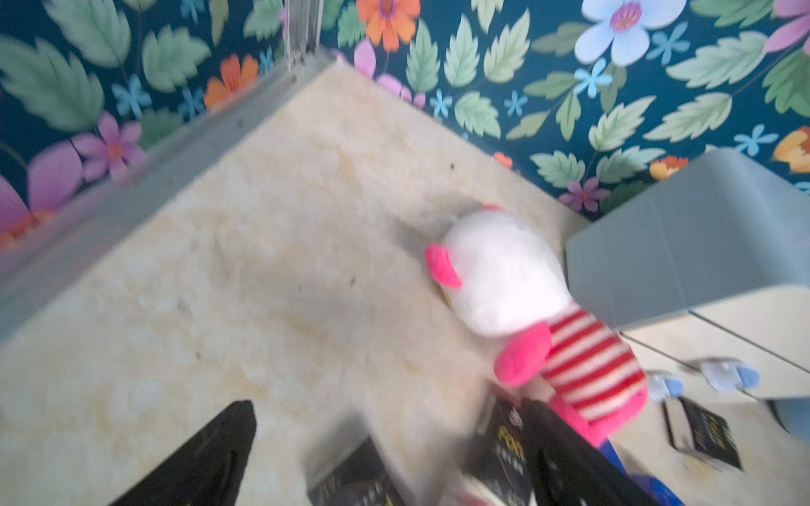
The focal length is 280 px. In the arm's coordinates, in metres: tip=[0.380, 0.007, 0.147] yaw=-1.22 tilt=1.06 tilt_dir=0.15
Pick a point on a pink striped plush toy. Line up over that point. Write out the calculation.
Pink striped plush toy: pixel (503, 280)
Spot straight below the gripper: (330, 429)
Offset right in the picture: about 0.106 m
Offset up in the picture: about 0.089 m
Picture right, in the arm's axes = (cos(yaw), sin(yaw)) = (cos(-1.22), sin(-1.22)) = (0.344, -0.939)
Picture up, in the arm's axes = (-sin(yaw), cos(yaw)) = (0.939, 0.344)
Move = offset right * picture right + offset up * picture up = 0.106 * (0.344, -0.939) + 0.089 * (0.939, 0.344) = (0.120, -0.069) m
Goal = tip + move = (0.380, 0.007) + (0.120, -0.069) = (0.500, -0.062) m
Distance to move = sqrt(0.120^2 + (-0.069)^2) = 0.138 m
Lined up before moving (within 0.02 m)? 0.138 >= 0.02, so no
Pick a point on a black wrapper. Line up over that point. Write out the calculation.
Black wrapper: pixel (508, 447)
Spot straight below the gripper: (330, 429)
Offset right in the picture: about 0.129 m
Offset up in the picture: about -0.011 m
Picture right, in the arm's axes = (cos(yaw), sin(yaw)) = (cos(-1.22), sin(-1.22)) = (0.344, -0.939)
Picture up, in the arm's axes = (-sin(yaw), cos(yaw)) = (0.939, 0.344)
Move = offset right * picture right + offset up * picture up = 0.129 * (0.344, -0.939) + (-0.011) * (0.939, 0.344) = (0.034, -0.125) m
Goal = tip + move = (0.380, 0.007) + (0.034, -0.125) = (0.414, -0.118) m
Distance to move = sqrt(0.034^2 + (-0.125)^2) = 0.130 m
Lined up before moving (within 0.02 m)? 0.130 >= 0.02, so no
